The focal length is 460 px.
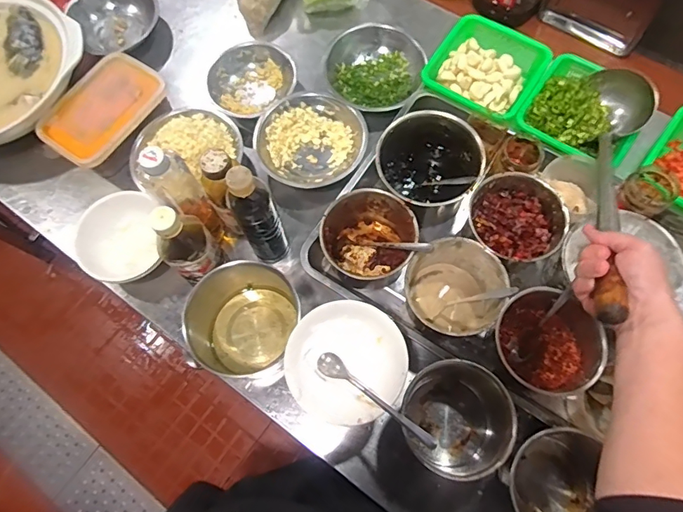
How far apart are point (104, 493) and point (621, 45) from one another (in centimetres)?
250.9

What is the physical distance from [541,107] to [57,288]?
64.92 inches

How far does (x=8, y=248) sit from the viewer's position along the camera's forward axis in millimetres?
1728

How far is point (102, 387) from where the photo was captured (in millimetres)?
1541

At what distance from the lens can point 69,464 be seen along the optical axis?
1.467 metres

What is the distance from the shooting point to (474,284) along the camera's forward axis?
2.342 ft

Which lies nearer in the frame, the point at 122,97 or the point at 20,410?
the point at 122,97

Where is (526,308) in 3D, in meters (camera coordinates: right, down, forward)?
(0.271, 0.076, 0.676)

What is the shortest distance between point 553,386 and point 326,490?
0.340m

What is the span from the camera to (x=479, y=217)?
2.316 ft

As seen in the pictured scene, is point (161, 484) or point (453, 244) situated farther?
point (161, 484)

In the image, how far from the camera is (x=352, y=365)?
2.020 feet

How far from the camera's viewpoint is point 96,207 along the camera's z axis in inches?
29.50

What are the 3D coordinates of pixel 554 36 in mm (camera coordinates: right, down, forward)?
(944, -973, 2047)

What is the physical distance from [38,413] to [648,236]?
1.746 meters

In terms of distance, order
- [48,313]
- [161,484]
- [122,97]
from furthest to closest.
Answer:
[48,313] → [161,484] → [122,97]

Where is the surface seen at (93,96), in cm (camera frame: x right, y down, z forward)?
(-43.8, -28.2, 81.6)

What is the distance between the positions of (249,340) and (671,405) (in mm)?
530

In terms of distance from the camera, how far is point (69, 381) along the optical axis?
154.8cm

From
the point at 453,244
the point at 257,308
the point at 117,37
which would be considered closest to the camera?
the point at 453,244

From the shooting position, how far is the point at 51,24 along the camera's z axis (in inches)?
33.87

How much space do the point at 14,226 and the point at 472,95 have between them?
5.787 ft

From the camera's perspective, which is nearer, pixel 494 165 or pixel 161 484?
pixel 494 165
